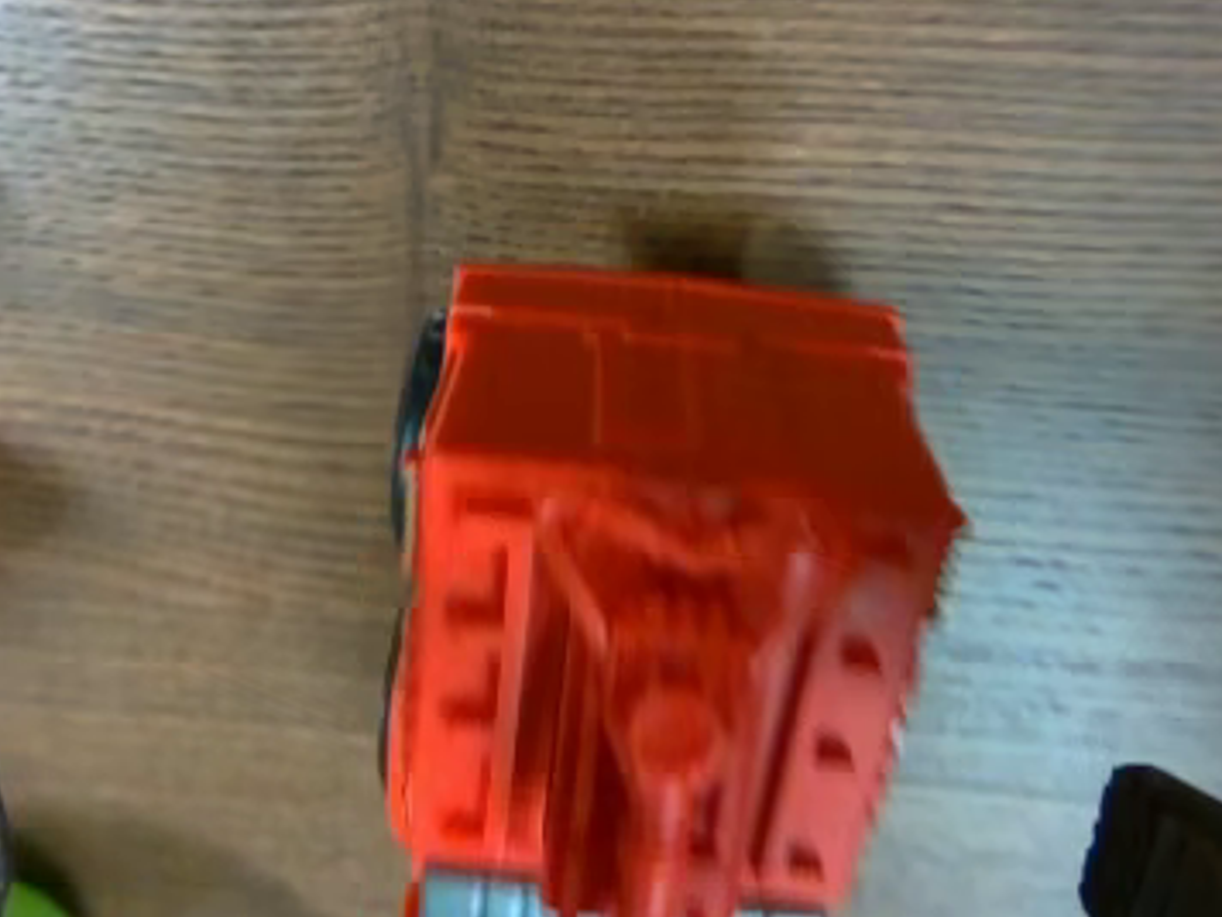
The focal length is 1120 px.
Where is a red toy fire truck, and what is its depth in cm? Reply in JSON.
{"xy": [681, 520], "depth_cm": 8.7}
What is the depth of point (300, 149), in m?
0.148
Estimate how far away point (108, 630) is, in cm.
18.3
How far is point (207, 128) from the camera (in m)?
0.147
